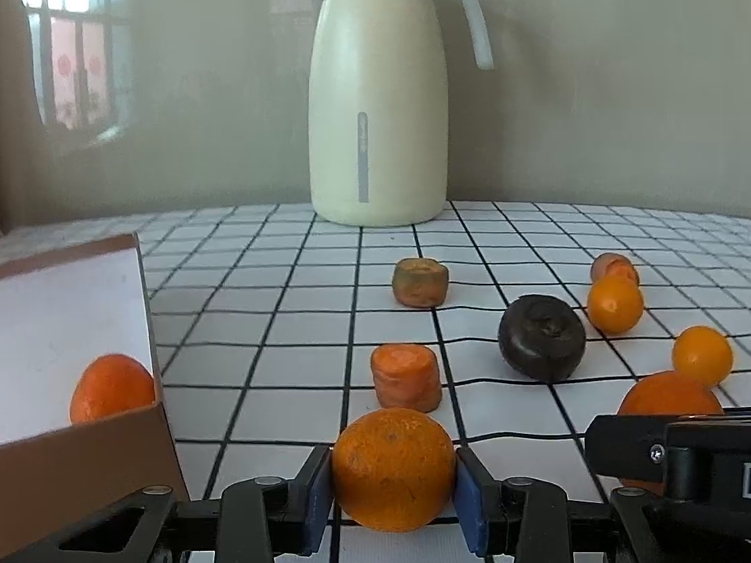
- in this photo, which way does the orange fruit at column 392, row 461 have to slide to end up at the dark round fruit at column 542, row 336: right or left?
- right
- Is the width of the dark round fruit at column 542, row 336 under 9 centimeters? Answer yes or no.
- yes
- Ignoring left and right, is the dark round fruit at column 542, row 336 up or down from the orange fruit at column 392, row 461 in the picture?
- up
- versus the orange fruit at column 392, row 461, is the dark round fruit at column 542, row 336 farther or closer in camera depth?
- farther
